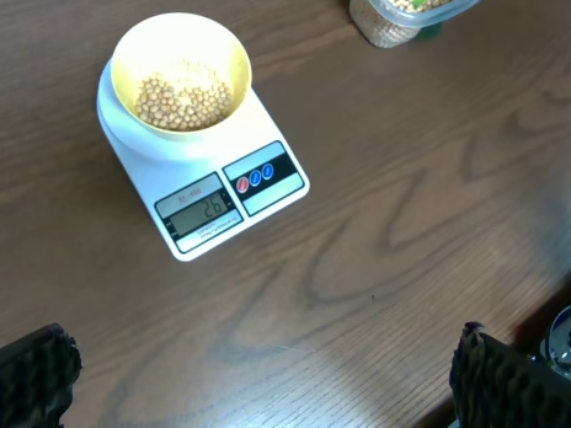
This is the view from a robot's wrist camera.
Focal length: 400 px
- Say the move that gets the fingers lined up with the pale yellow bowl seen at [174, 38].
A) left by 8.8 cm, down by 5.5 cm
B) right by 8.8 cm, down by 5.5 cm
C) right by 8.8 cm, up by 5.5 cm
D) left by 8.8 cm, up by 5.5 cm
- D)
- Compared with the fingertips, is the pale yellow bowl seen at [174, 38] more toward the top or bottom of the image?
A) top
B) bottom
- A)
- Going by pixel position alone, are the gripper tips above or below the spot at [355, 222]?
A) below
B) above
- A)
